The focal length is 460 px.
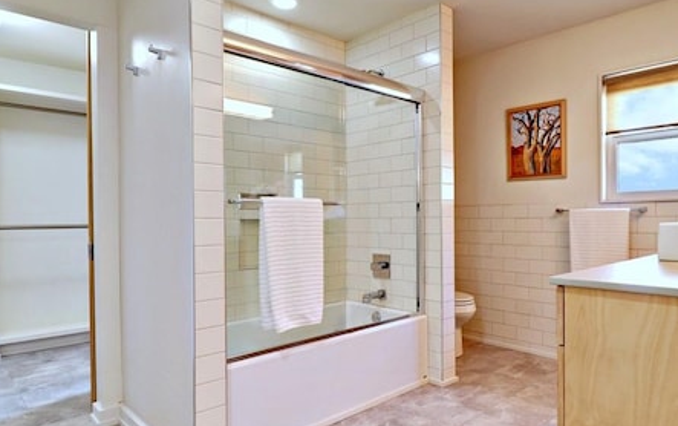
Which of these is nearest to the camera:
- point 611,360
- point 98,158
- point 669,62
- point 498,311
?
point 611,360

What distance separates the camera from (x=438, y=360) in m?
2.78

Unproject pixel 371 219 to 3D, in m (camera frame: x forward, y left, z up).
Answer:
(3.21, -0.23, -0.06)

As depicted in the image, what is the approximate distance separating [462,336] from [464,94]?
2.09 metres

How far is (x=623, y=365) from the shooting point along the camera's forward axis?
97cm

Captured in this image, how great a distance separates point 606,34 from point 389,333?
8.23 feet

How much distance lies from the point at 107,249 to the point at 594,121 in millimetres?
3171

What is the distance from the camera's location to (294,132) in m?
3.11

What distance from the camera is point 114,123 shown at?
2433 mm

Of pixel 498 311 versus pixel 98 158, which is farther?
pixel 498 311

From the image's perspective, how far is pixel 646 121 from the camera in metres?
3.00

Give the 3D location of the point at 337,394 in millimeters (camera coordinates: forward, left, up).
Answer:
(2309, 5, -947)

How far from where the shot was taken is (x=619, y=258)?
2868mm

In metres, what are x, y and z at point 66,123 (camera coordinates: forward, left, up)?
(4.08, 2.29, 0.74)

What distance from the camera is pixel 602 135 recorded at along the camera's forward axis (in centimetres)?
313

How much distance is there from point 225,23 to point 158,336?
195 centimetres

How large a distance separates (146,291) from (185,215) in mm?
568

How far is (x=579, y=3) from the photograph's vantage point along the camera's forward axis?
2934mm

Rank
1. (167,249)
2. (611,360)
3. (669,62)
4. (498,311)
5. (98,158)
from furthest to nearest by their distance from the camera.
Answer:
(498,311) > (669,62) > (98,158) > (167,249) > (611,360)

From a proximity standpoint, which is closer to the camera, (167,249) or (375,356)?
(167,249)

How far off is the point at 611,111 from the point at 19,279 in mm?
4688

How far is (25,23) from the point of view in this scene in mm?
3105
